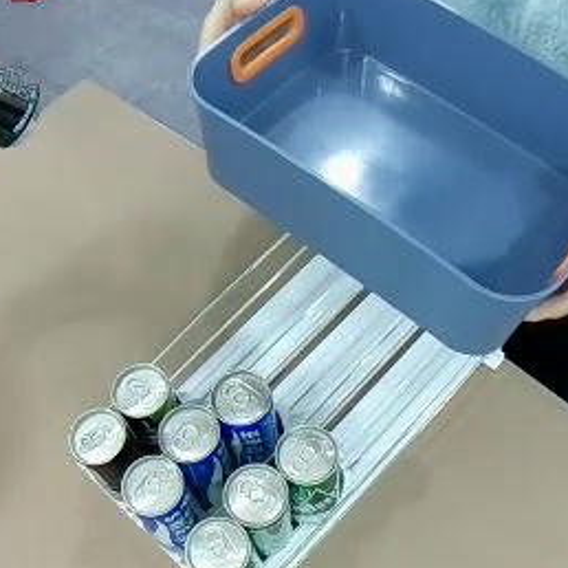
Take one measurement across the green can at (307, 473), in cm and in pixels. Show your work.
Real span ≈ 4.4 cm
Edges: (286, 480), (339, 465)
Apparent span = sqrt((339 - 286)^2 + (480 - 465)^2) = 55 px
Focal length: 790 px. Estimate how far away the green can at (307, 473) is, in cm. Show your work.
Depth = focal length * real span / apparent span = 790 * 4.4 / 55 = 63.2 cm
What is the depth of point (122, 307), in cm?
86.7
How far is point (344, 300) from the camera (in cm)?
84.6
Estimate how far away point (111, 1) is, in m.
2.356
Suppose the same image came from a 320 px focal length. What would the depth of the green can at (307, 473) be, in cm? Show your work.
Depth = focal length * real span / apparent span = 320 * 4.4 / 55 = 25.6 cm
